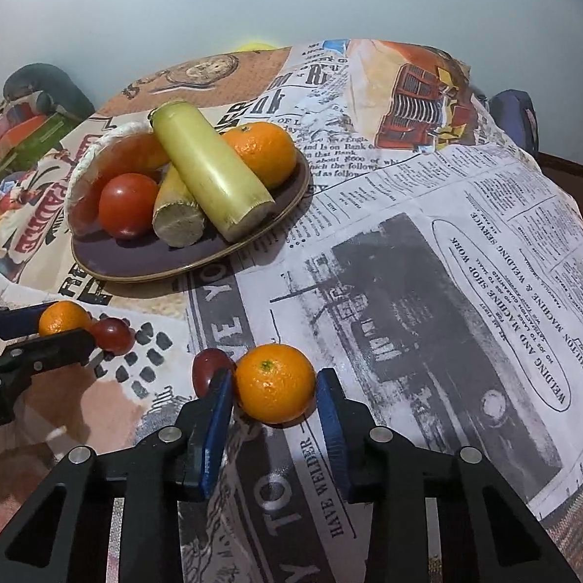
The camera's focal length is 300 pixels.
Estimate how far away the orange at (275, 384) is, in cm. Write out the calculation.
Real span ≈ 3.3 cm
Edges: (271, 343), (280, 423)
Span in pixels = √((280 − 271)² + (423 − 343)²) = 81 px
Distance = focal length × real span ÷ span in pixels = 300 × 3.3 ÷ 81 = 12.2 cm
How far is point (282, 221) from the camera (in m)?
0.190
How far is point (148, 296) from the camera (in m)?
0.175
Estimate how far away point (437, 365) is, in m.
0.123
